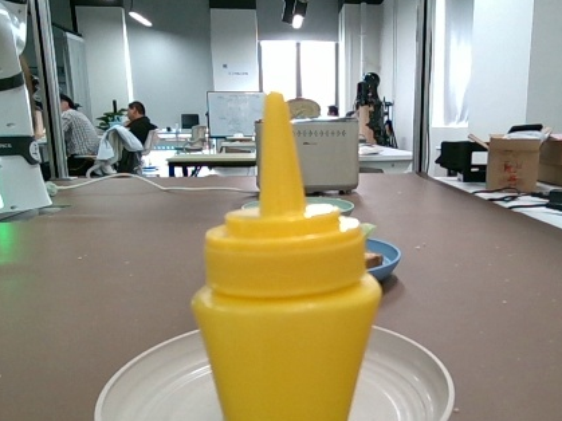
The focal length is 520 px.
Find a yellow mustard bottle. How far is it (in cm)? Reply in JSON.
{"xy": [286, 307], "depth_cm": 10.3}
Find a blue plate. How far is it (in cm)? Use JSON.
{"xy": [390, 251], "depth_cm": 61.5}
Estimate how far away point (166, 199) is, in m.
1.176
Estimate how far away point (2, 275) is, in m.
0.597
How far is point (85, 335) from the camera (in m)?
0.428
